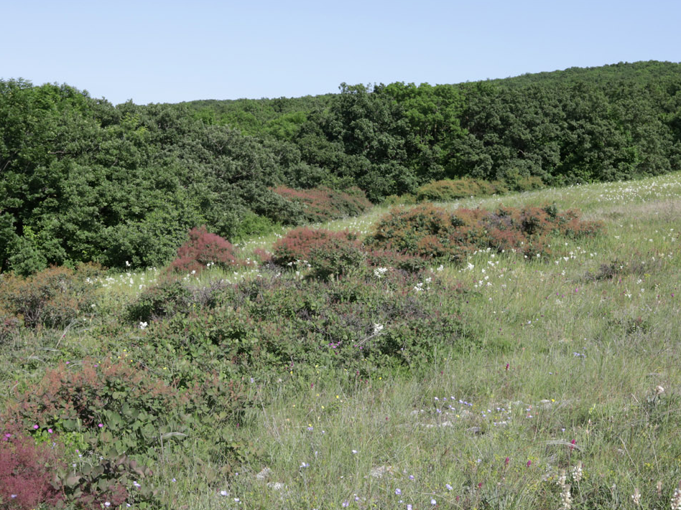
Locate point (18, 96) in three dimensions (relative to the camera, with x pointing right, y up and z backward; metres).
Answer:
(-9.70, 4.80, -18.73)

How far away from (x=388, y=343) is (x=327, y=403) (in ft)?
5.36

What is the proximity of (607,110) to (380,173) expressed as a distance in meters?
17.7

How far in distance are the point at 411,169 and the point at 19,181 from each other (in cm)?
2993

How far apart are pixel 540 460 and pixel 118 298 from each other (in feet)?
30.9

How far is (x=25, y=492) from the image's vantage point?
3.28m

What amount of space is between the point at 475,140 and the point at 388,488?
136ft

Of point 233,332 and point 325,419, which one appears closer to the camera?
point 325,419

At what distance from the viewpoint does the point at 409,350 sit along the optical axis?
654 cm

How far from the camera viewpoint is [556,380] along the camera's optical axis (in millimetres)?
5335

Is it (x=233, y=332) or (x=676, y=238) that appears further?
(x=676, y=238)

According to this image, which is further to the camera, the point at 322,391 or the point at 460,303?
the point at 460,303

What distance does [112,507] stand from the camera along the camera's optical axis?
3.49m

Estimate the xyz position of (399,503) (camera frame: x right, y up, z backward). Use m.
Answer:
(0.32, -1.32, -3.30)

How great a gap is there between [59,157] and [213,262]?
8.86 meters

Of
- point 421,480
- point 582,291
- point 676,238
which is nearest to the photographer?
point 421,480

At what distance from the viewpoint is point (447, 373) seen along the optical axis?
5.86 m

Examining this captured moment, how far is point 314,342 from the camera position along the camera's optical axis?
673 centimetres

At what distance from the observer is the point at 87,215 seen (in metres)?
18.4

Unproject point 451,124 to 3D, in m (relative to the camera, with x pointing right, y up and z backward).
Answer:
(8.05, 9.47, -43.73)

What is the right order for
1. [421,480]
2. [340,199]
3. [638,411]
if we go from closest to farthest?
1. [421,480]
2. [638,411]
3. [340,199]

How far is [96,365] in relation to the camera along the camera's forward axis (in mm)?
5714

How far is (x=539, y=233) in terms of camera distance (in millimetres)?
12677
